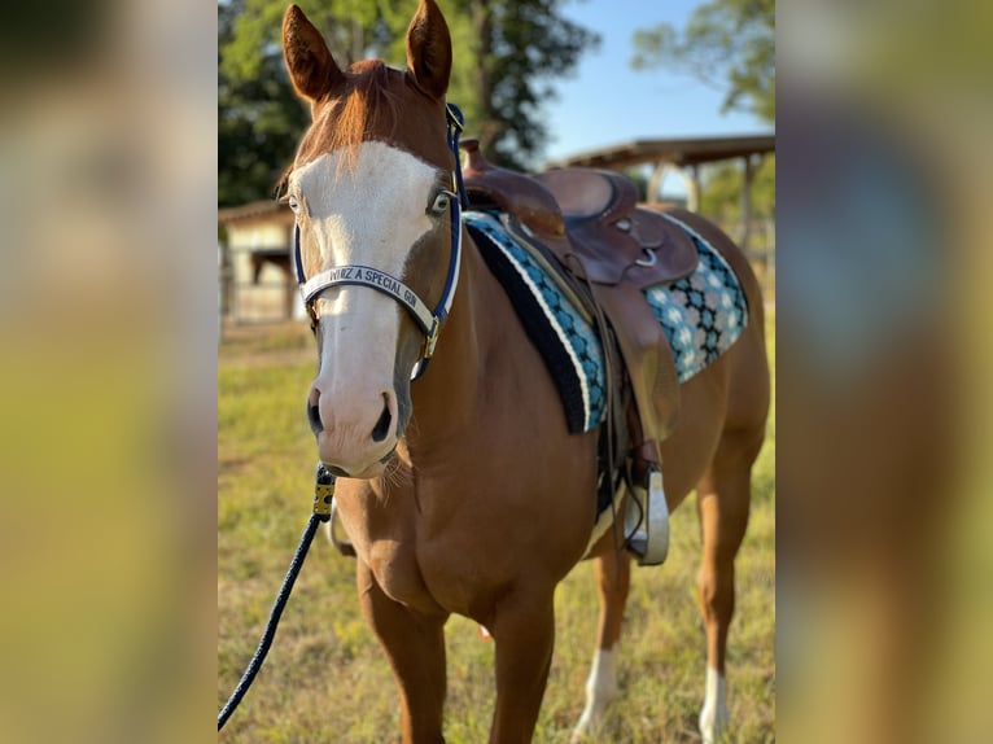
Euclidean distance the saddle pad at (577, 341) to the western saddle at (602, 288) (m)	0.37
